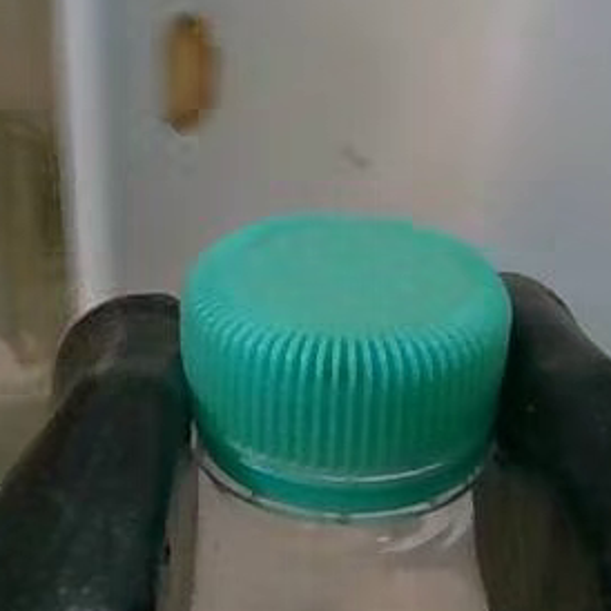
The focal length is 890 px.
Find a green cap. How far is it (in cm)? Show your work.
Pixel: (342, 337)
Opposite edges: (183, 349), (500, 381)
Apparent span = sqrt((500 - 183)**2 + (381 - 349)**2) = 319 px
Real span ~ 2.7 cm
Depth = focal length * real span / apparent span = 890 * 2.7 / 319 = 7.5 cm
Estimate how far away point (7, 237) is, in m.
0.46
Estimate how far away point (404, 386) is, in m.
0.07
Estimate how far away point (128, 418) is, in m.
0.07
